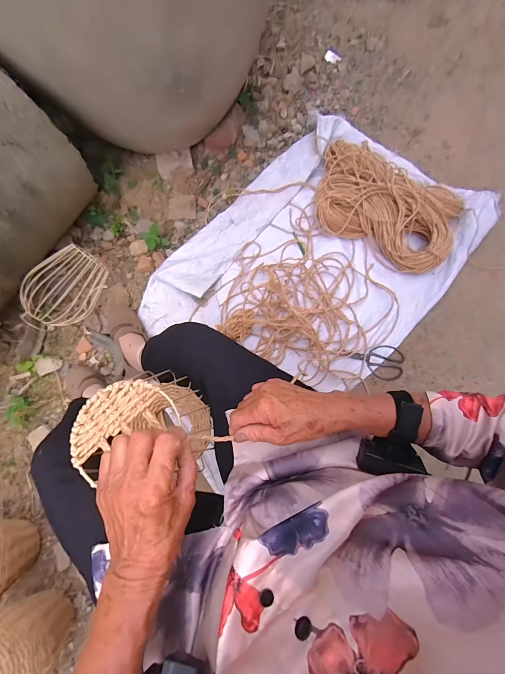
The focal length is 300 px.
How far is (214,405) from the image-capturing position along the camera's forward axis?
0.42 m

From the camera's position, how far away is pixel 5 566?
635 mm

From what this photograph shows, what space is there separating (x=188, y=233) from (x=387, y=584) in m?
1.02

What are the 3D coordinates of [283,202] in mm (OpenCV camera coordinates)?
(107, -469, 1038)

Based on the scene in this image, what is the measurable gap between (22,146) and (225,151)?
64.6 centimetres

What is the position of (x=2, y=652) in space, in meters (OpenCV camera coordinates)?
(-0.451, 0.571, 0.540)

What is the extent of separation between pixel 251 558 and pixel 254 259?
86.5cm

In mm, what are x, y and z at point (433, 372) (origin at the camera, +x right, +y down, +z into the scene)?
(548, 108, 904)

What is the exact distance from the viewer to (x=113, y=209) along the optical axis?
103.8 centimetres

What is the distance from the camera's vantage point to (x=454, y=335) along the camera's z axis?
0.92 metres

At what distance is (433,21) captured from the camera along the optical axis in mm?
1292

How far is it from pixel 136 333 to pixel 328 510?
71.7 cm

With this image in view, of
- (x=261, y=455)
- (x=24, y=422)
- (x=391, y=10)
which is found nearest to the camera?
(x=261, y=455)

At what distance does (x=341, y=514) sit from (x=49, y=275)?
94.0cm

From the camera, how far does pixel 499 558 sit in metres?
0.19

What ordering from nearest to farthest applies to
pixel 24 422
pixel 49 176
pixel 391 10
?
pixel 49 176
pixel 24 422
pixel 391 10

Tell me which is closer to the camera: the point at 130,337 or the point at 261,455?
the point at 261,455

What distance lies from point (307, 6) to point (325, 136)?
2.503 feet

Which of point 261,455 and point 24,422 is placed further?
point 24,422

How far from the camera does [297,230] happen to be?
3.322ft

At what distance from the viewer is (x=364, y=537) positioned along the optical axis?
0.725 feet

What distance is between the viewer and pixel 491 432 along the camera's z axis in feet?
0.99

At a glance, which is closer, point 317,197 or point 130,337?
point 130,337
